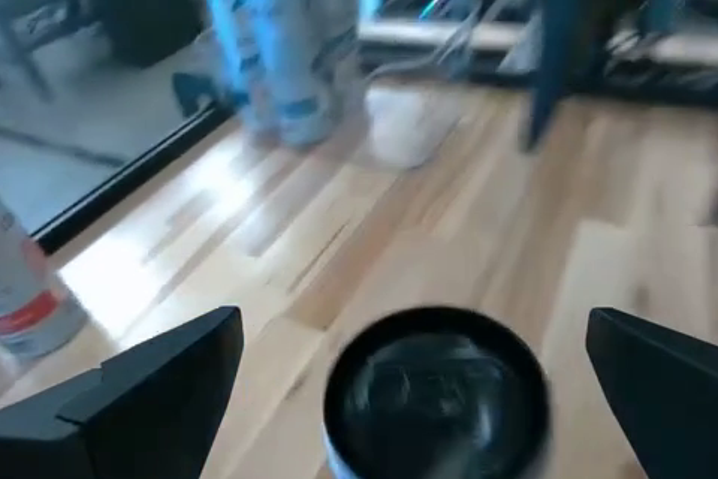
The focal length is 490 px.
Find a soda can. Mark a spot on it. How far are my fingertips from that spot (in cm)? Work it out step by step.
Where the fingertips would meet: pixel (422, 330), depth ≈ 11.0 cm
Soda can: pixel (289, 38), depth ≈ 43.4 cm
Forward = object depth - fingertip depth = 43.4 - 11.0 = 32.4 cm
Right of the fingertips ≈ -8.9 cm
Down from the fingertips ≈ -20.6 cm
Total distance = √(forward² + right² + down²) = √(32.4² + (-8.9)² + (-20.6)²) = 39.4 cm
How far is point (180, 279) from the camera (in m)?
0.382
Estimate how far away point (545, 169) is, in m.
0.435
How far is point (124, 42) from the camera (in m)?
3.143
